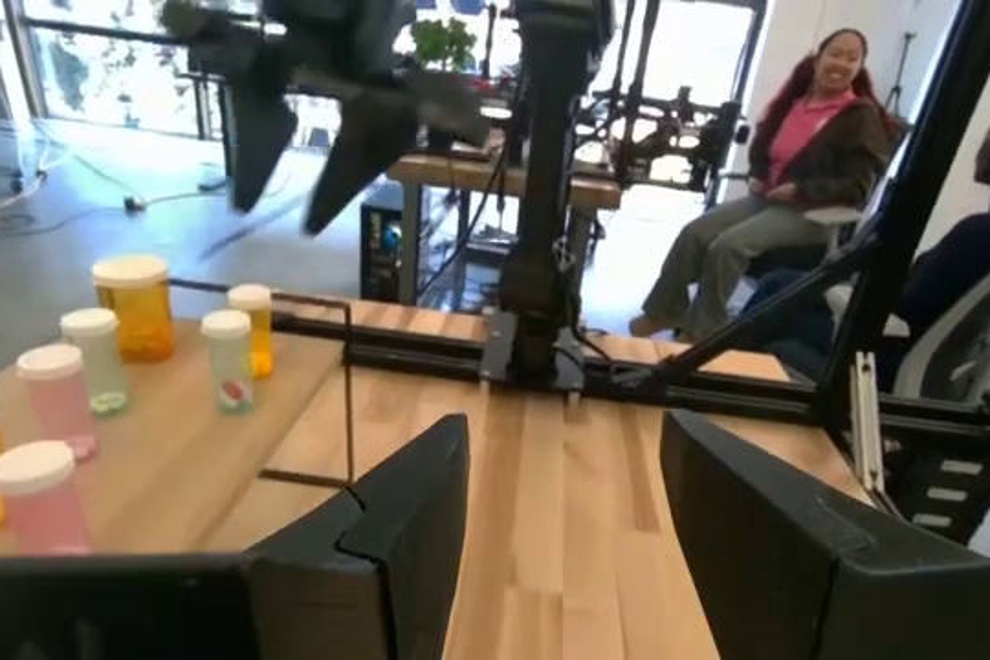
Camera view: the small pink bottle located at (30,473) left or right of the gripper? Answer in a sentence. From the hand's current position, the small pink bottle located at (30,473) is to the left.
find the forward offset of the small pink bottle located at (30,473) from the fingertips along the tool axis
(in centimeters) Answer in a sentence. Along the gripper's pointing direction, the small pink bottle located at (30,473) lies ahead of the fingertips by 9.8 cm.
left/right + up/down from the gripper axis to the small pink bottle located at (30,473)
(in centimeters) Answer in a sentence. In gripper coordinates, pointing the fingers straight at the small pink bottle located at (30,473) calls for a shift of 19.6 cm left and 7.2 cm down.
